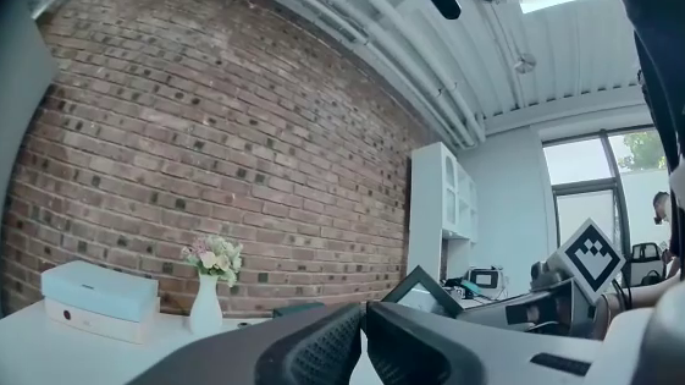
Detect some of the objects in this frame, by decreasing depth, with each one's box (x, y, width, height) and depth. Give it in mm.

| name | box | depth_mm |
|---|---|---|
| white cabinet | [408, 143, 69, 136] | 1253 |
| flower bouquet | [182, 236, 60, 99] | 424 |
| white vase | [188, 275, 34, 60] | 413 |

